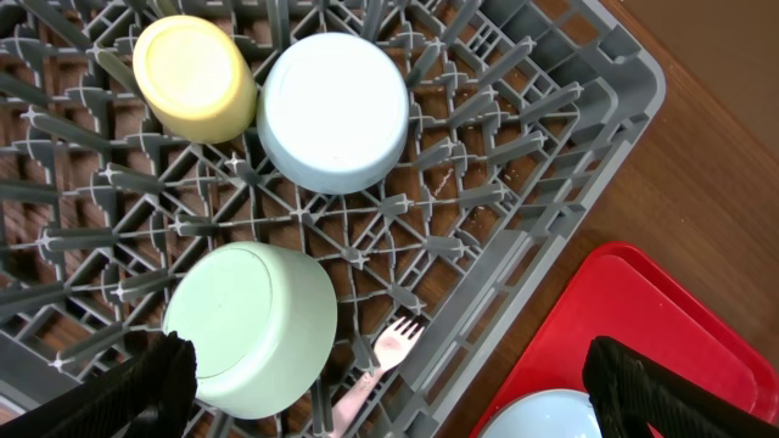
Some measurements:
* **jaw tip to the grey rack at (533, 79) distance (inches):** 14.4
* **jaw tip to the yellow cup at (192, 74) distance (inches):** 8.0
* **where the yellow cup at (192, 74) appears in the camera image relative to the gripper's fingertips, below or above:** above
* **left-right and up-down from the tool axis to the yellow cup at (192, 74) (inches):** 4.3 to the left, then 1.9 up
